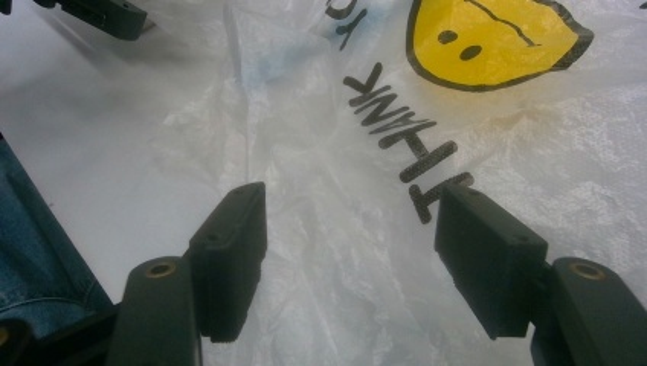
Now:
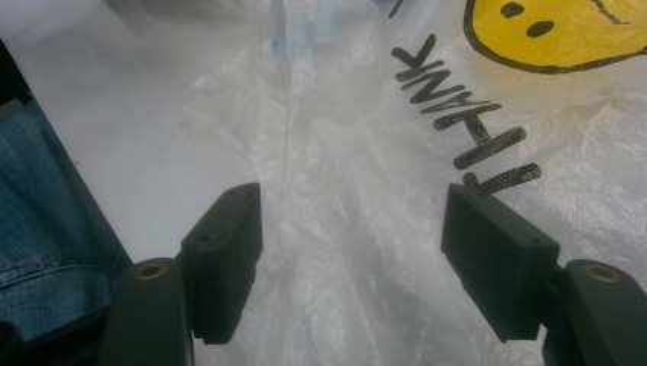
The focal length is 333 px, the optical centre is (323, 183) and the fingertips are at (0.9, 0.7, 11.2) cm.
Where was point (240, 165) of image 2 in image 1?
[210, 194]
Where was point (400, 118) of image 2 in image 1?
[352, 140]
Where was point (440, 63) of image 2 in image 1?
[387, 87]
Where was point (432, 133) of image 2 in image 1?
[378, 152]
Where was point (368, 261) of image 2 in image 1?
[327, 274]
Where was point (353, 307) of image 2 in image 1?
[316, 318]
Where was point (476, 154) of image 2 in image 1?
[418, 168]
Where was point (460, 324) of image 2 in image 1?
[413, 324]
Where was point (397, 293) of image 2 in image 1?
[354, 302]
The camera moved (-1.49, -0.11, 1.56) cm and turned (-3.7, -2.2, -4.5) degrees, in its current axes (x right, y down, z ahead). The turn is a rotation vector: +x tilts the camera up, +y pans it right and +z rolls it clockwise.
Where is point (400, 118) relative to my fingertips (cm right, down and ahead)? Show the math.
In image 1: (352, 140)
Lens distortion: small
With the camera's turn undone = (352, 140) rotated by (3.7, 2.2, 4.5) degrees = (369, 121)
Shift in x = 369 − 400 = -31 px
Pixels from centre = 369 − 323 = 46 px
Depth = (focal length × move right − pixels from centre × move ahead) / shift = (333 × (-1.49) − 46 × 1.56) / (-31) = (-496.17 − 71.76) / (-31) = -567.93 / (-31) = 18.3 cm
Right of the camera = (x − centre x) × depth / focal length = (400 − 323) × 18.3 / 333 = 4.2 cm
Down from the camera = (y − centre y) × depth / focal length = (118 − 183) × 18.3 / 333 = -3.6 cm
From the fingertips = (right, down, depth) − fingertips = (4.2, -3.6, 18.3) − (0.9, 0.7, 11.2) = (3.3, -4.3, 7.1) cm
Between the fingers? no
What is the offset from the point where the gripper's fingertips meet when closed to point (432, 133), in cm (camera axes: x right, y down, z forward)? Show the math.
In image 1: (378, 152)
Lens distortion: small
With the camera's turn undone = (378, 152) rotated by (3.7, 2.2, 4.5) degrees = (395, 135)
Shift in x = 395 − 432 = -37 px
Pixels from centre = 395 − 323 = 72 px
Depth = (focal length × move right − pixels from centre × move ahead) / shift = (333 × (-1.49) − 72 × 1.56) / (-37) = (-496.17 − 112.32) / (-37) = -608.49 / (-37) = 16.4 cm
Right of the camera = (x − centre x) × depth / focal length = (432 − 323) × 16.4 / 333 = 5.4 cm
Down from the camera = (y − centre y) × depth / focal length = (133 − 183) × 16.4 / 333 = -2.5 cm
From the fingertips = (right, down, depth) − fingertips = (5.4, -2.5, 16.4) − (0.9, 0.7, 11.2) = (4.5, -3.2, 5.2) cm
Between the fingers? no
